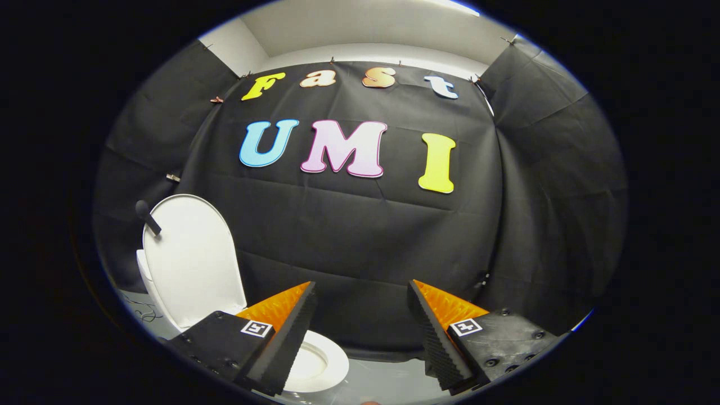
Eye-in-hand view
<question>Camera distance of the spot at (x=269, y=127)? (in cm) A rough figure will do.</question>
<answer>82</answer>
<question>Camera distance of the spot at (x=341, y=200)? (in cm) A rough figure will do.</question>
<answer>73</answer>
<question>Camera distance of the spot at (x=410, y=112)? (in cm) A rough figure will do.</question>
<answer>77</answer>
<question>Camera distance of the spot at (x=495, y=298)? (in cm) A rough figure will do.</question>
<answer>53</answer>
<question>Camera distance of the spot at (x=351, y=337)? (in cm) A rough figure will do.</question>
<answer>63</answer>
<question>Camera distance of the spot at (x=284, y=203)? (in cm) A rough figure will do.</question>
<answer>75</answer>
